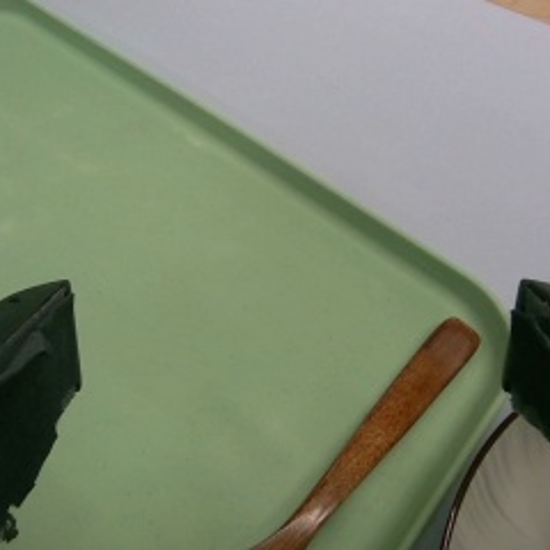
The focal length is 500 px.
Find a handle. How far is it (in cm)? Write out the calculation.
Location: (383, 436)
Edge pixels: (355, 432), (384, 458)
Size in the image = √((384 − 355)² + (458 − 432)²) = 39 px
Actual size ≈ 1.2 cm
Depth = focal length × actual size ÷ size in the image = 500 × 1.2 ÷ 39 = 15.4 cm
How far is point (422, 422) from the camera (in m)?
0.177
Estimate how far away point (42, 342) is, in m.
0.078
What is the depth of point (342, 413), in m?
0.179
